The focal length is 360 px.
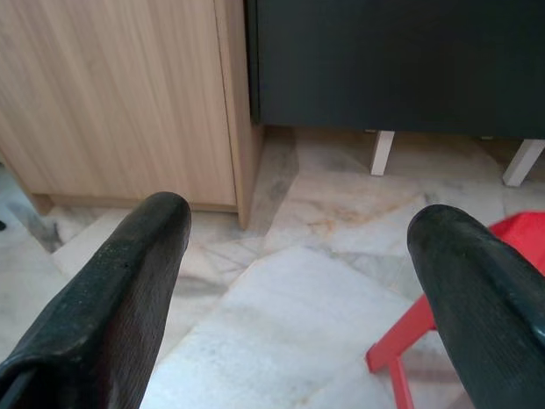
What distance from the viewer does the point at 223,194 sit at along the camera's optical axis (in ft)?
2.844

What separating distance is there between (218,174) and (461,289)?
0.770 metres

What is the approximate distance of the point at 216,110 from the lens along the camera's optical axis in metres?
0.703

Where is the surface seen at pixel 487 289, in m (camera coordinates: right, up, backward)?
(0.042, -0.016, -0.067)

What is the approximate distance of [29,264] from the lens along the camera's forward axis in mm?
878

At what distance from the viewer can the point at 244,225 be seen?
3.089 ft

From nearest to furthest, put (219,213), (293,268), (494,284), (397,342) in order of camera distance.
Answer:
(494,284) → (397,342) → (293,268) → (219,213)

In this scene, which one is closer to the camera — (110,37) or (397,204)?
(110,37)

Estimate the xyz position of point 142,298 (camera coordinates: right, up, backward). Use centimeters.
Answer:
(-2.5, -1.8, -6.9)

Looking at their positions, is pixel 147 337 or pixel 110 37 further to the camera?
pixel 110 37

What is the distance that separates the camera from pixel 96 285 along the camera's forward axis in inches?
2.43

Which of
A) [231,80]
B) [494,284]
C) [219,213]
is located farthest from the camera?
[219,213]

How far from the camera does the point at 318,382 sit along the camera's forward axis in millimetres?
684

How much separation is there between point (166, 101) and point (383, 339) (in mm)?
612

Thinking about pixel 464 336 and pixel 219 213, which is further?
pixel 219 213

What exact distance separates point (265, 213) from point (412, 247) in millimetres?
901

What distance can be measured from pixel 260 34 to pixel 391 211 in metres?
0.586

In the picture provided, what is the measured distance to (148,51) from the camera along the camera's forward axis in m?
0.632

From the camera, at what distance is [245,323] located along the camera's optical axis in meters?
0.770

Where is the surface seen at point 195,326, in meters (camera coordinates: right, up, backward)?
(-0.167, -0.265, -0.762)

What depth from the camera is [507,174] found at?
1.065 m

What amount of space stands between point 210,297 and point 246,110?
0.447 meters

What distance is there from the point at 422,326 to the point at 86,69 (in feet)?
2.414
